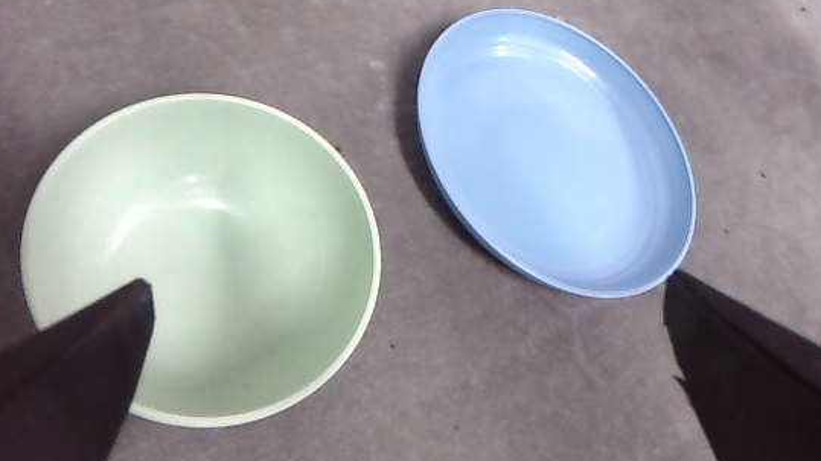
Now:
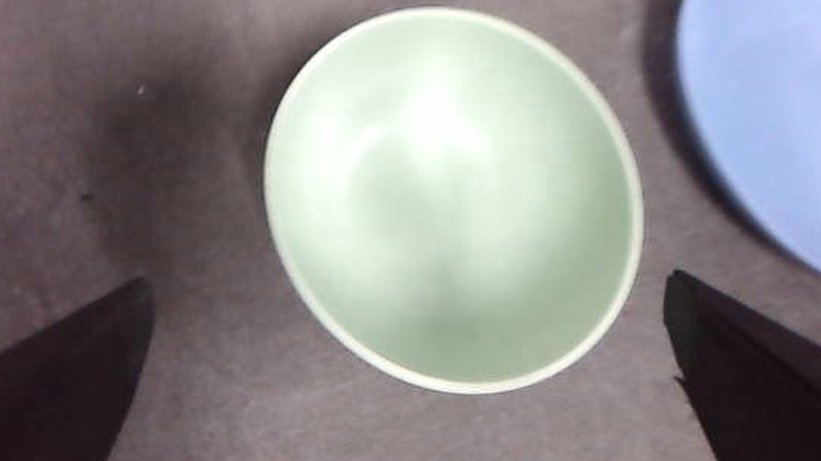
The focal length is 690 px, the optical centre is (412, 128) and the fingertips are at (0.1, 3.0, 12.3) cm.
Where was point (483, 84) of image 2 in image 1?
[244, 157]
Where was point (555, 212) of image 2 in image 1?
[315, 262]
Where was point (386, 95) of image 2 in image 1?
[149, 175]
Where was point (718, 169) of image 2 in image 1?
[458, 210]
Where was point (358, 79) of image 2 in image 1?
[119, 163]
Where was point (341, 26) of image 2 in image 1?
[101, 117]
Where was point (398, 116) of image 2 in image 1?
[164, 194]
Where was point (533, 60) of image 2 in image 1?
[286, 131]
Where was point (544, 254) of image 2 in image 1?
[308, 301]
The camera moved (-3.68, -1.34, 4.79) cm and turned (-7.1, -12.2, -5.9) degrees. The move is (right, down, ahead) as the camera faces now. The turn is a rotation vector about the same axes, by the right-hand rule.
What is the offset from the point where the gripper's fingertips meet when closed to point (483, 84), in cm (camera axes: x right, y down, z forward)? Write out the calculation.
Same point in image 1: (244, 157)
Lens distortion: small
Corrected for the turn = (244, 157) rotated by (7.1, 12.2, 5.9) degrees = (396, 62)
Shift in x = 396 - 483 = -87 px
Pixels from centre = 396 - 412 = -16 px
Depth = (focal length × move right - pixels from centre × move ahead) / shift = (690 × (-3.68) - (-16) × 4.79) / (-87) = (-2539.2 - (-76.64)) / (-87) = -2462.56 / (-87) = 28.3 cm
Right of the camera = (x - centre x) × depth / focal length = (483 - 412) × 28.3 / 690 = 2.9 cm
Down from the camera = (y - centre y) × depth / focal length = (84 - 128) × 28.3 / 690 = -1.8 cm
Offset = (right, down, depth) - fingertips = (2.9, -1.8, 28.3) - (0.1, 3.0, 12.3) = (2.8, -4.8, 16.0) cm
Would the fingertips close on that exact spot? no
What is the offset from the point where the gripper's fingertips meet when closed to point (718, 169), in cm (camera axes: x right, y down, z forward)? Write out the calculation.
Same point in image 1: (458, 210)
Lens distortion: small
Corrected for the turn = (458, 210) rotated by (7.1, 12.2, 5.9) degrees = (604, 138)
Shift in x = 604 - 718 = -114 px
Pixels from centre = 604 - 412 = 192 px
Depth = (focal length × move right - pixels from centre × move ahead) / shift = (690 × (-3.68) - 192 × 4.79) / (-114) = (-2539.2 - 919.68) / (-114) = -3458.88 / (-114) = 30.3 cm
Right of the camera = (x - centre x) × depth / focal length = (718 - 412) × 30.3 / 690 = 13.4 cm
Down from the camera = (y - centre y) × depth / focal length = (169 - 128) × 30.3 / 690 = 1.8 cm
Offset = (right, down, depth) - fingertips = (13.4, 1.8, 30.3) - (0.1, 3.0, 12.3) = (13.3, -1.2, 18.0) cm
Would the fingertips close on that exact spot? no
